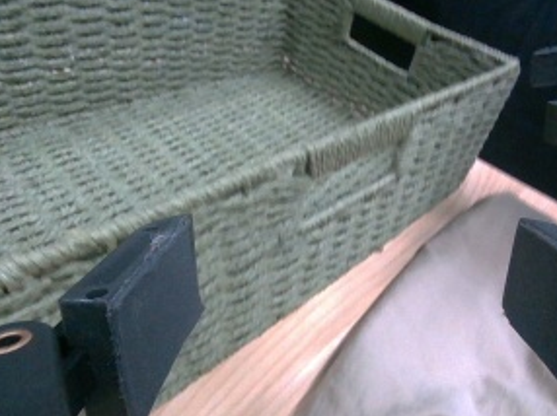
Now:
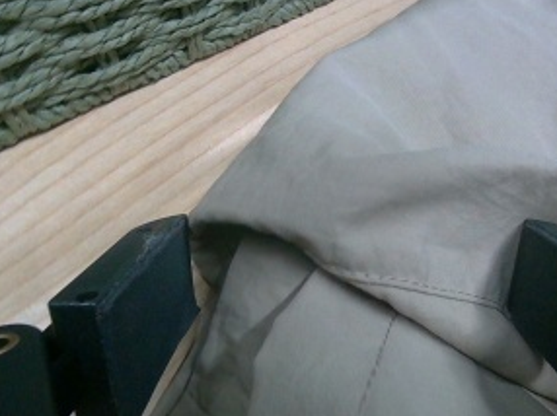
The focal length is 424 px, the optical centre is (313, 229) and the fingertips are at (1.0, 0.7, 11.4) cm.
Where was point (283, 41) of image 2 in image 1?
[324, 303]
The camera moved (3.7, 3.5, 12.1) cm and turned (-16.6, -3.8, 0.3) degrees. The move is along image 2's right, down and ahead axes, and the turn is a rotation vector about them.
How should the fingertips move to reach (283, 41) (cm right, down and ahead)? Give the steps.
Same point in image 1: (324, 303)
Lens distortion: small
With the camera's turn undone = (324, 303) rotated by (16.6, 3.8, -0.3) degrees = (352, 179)
Parallax in y = 179 − 41 = 138 px
Pixels from centre = 179 − 229 = -50 px
Depth = (focal length × move down − pixels from centre × move ahead) / parallax = (424 × 3.5 − (-50) × 12.1) / 138 = (1484 − (-605)) / 138 = 2089 / 138 = 15.1 cm
Right of the camera = (x − centre x) × depth / focal length = (283 − 313) × 15.1 / 424 = -1.1 cm
Down from the camera = (y − centre y) × depth / focal length = (41 − 229) × 15.1 / 424 = -6.7 cm
From the fingertips = (right, down, depth) − fingertips = (-1.1, -6.7, 15.1) − (1.0, 0.7, 11.4) = (-2.1, -7.4, 3.7) cm
If I closed now, would that point be between the fingertips? no
